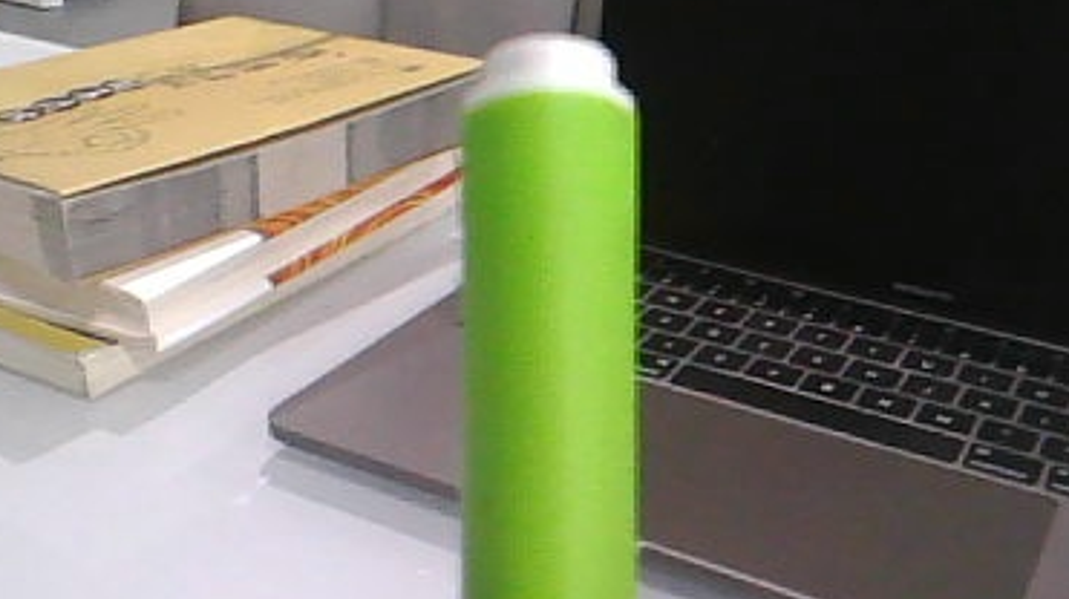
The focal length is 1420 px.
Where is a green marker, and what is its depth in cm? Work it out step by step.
Location: (548, 131)
Edge pixels: (465, 561), (635, 561)
Apparent span = 635 - 465 = 170 px
Actual span ≈ 1.3 cm
Depth = focal length × actual span / apparent span = 1420 × 1.3 / 170 = 10.9 cm
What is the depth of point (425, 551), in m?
0.389
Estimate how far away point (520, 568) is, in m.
0.109
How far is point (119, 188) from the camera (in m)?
0.440
